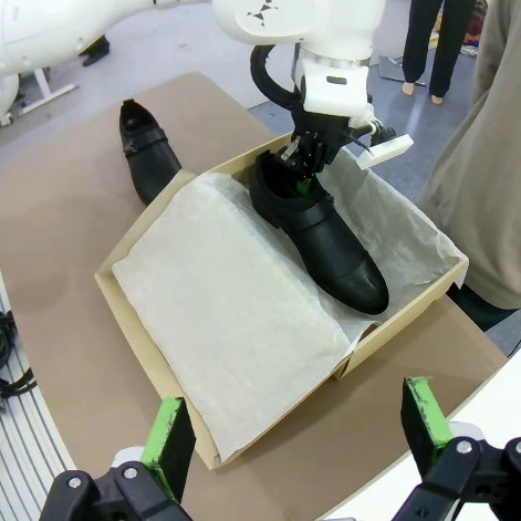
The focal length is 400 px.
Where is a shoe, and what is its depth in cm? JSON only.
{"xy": [336, 260], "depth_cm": 50.9}
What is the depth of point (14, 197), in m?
0.677
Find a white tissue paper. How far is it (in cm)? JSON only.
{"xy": [248, 333], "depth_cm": 47.2}
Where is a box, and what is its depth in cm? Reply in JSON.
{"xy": [376, 337], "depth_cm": 45.7}
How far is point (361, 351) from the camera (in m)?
0.459
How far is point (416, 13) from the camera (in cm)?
199.2
